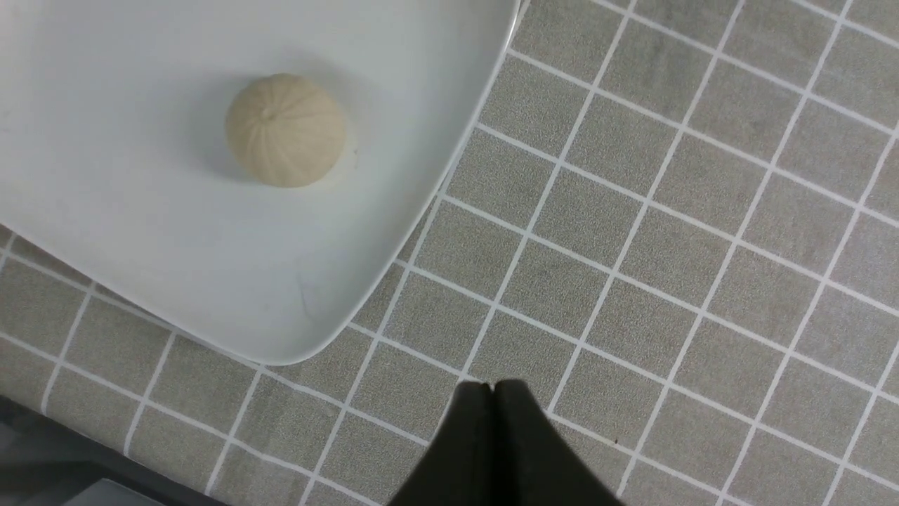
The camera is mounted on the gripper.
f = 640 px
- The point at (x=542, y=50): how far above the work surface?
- 0.0 cm
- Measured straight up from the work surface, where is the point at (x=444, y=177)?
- 1.5 cm
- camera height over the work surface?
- 32.7 cm
